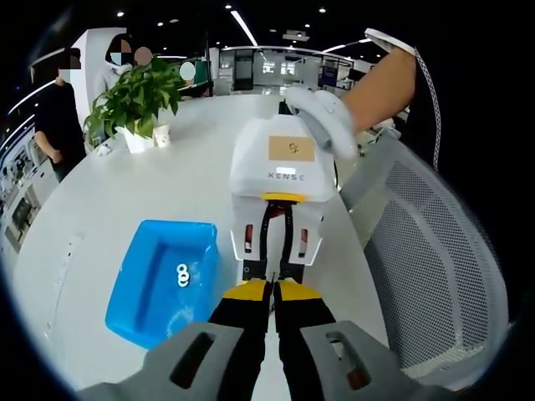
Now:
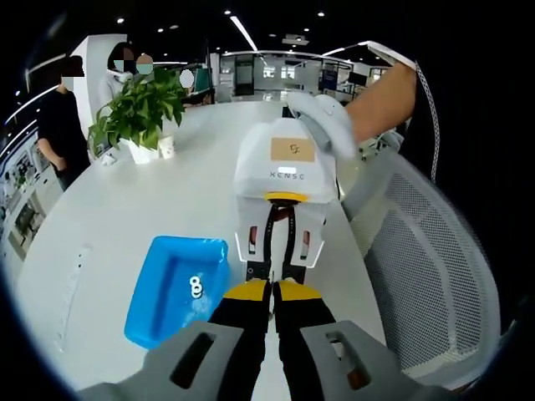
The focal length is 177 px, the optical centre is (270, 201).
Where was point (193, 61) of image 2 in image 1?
[192, 55]
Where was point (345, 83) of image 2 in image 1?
[345, 80]
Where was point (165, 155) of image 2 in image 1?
[160, 144]
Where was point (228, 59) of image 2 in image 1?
[228, 54]
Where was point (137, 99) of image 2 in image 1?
[133, 87]
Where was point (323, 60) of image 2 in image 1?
[324, 57]
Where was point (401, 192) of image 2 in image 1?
[403, 180]
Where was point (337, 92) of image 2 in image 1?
[336, 88]
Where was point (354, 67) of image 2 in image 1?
[354, 64]
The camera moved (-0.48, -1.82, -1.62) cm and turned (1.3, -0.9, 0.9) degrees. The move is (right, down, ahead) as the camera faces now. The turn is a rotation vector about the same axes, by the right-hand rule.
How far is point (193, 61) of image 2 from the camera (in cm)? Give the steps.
In image 1: (192, 55)
Lens distortion: too large to triangulate
Depth by eye ≈ 122.5 cm
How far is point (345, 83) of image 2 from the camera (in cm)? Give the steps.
In image 1: (345, 80)
Lens distortion: too large to triangulate
Depth by eye ≈ 367.1 cm
